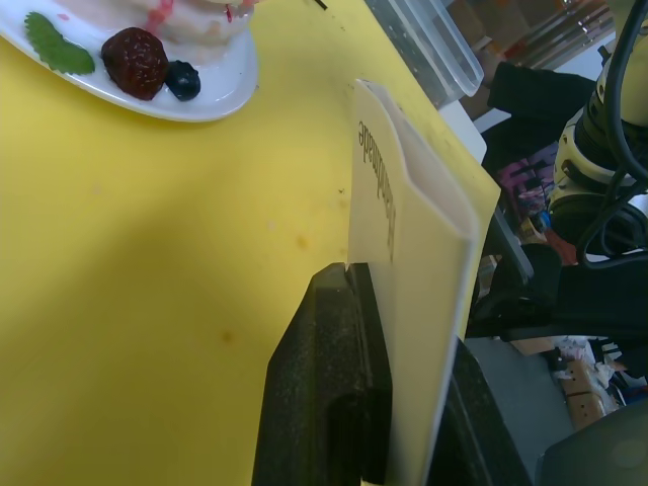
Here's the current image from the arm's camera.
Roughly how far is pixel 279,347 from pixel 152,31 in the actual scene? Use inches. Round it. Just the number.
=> 5
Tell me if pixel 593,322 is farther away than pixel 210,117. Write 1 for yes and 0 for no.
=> 1
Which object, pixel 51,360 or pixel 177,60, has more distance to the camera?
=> pixel 177,60
